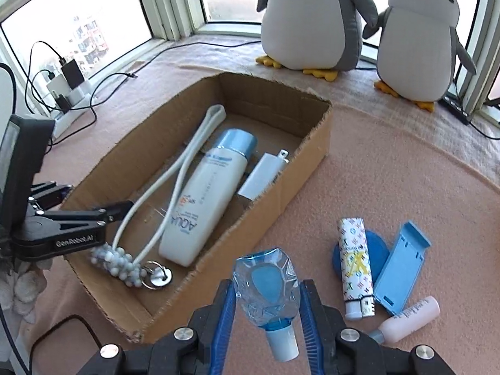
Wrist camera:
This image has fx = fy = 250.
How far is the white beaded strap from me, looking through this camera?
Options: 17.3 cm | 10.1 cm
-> 17.3 cm
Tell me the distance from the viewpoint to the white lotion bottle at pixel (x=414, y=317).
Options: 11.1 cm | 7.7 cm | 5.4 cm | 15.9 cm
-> 15.9 cm
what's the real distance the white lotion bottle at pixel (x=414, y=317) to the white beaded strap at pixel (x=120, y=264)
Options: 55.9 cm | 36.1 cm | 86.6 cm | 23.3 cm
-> 23.3 cm
